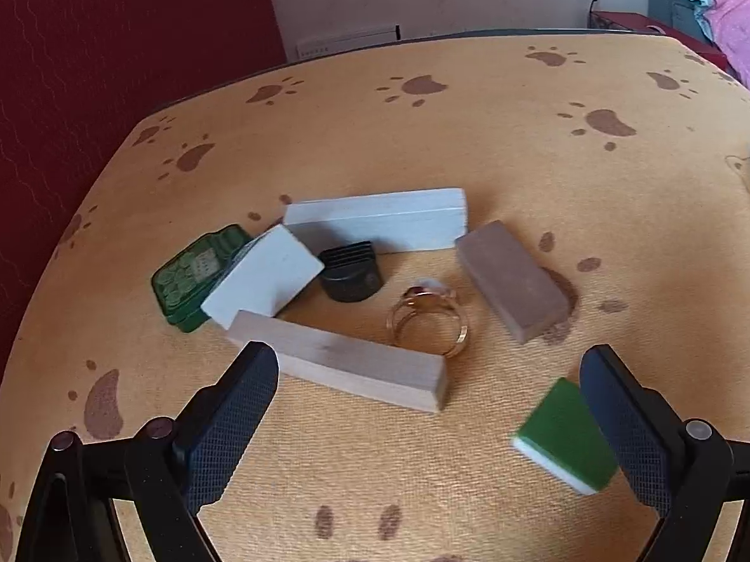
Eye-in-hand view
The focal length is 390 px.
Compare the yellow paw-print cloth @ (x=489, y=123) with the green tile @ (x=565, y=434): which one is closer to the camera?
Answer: The green tile
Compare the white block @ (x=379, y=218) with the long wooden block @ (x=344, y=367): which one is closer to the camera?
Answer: The long wooden block
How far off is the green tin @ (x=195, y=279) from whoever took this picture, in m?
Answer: 0.181 meters
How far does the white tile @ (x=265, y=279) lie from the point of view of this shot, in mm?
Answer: 166 millimeters
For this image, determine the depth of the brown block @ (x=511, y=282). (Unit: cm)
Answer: 17.0 centimeters
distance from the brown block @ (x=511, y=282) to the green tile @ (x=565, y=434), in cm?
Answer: 7.2 centimeters
